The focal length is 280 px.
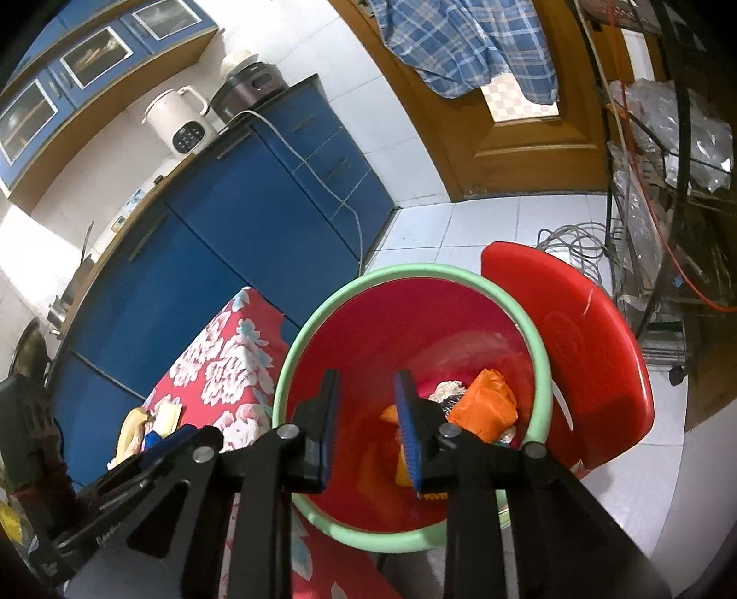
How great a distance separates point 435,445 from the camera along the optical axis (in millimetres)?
75

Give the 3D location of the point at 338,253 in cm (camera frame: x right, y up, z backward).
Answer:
(-11.0, 20.3, -109.2)

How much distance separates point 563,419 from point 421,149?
3.534 ft

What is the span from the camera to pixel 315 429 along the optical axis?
85mm

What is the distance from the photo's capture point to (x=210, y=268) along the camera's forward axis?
2.345 ft

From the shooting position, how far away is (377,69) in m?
0.765

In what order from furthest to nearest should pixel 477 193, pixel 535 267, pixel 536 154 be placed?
pixel 477 193
pixel 536 154
pixel 535 267

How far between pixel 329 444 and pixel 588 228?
105.6cm

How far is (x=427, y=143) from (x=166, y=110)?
0.978 meters

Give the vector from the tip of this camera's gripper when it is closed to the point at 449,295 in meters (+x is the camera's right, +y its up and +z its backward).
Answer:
(0.079, 0.046, -0.137)

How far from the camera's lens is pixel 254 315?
0.413 meters

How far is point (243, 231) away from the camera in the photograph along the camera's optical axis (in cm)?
78.3

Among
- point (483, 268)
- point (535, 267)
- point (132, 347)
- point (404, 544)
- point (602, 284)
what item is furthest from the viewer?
point (602, 284)

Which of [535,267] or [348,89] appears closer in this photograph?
[535,267]

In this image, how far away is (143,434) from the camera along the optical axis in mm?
360

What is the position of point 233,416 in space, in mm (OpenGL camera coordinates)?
(-139, -115, -255)

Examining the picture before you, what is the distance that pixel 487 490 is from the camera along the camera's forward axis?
5.3 cm

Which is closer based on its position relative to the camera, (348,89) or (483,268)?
(483,268)

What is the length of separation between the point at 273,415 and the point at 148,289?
599 mm

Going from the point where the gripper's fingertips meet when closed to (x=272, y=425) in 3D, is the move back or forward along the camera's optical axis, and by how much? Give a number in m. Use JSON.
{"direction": "forward", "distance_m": 0.112}

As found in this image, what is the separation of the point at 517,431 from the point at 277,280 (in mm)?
801

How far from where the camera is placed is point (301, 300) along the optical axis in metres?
0.977

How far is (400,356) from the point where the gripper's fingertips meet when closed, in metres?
0.235

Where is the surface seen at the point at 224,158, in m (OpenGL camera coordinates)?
(-0.427, 0.440, -0.691)

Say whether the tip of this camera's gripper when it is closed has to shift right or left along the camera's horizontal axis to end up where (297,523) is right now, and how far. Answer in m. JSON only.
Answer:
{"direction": "left", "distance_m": 0.053}

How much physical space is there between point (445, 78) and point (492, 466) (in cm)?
103.0

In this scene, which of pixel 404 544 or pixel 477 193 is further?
pixel 477 193
